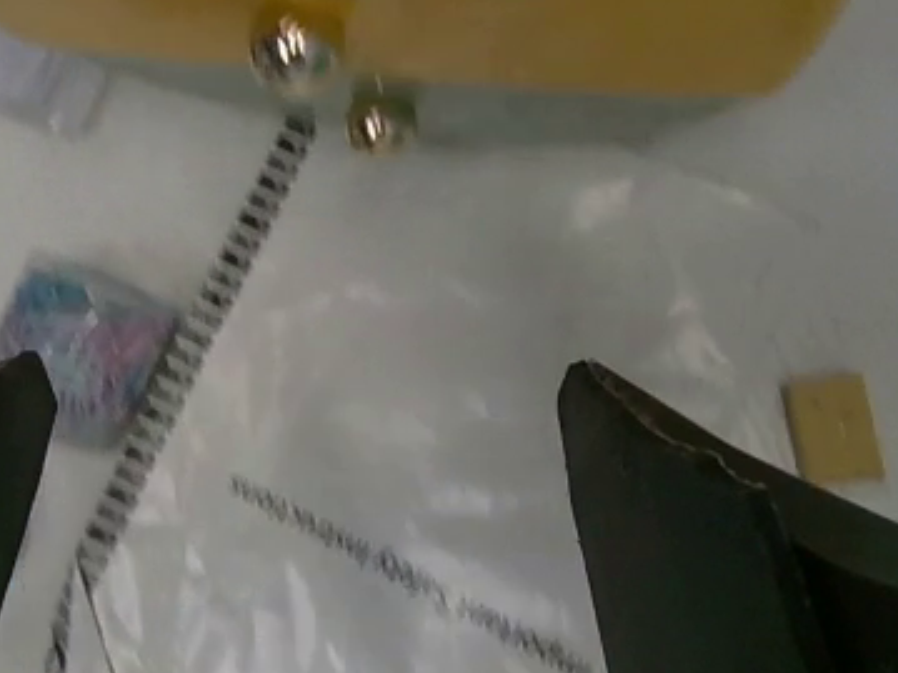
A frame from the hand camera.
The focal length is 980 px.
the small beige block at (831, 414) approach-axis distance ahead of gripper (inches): 2.9
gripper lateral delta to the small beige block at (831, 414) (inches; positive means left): -6.0
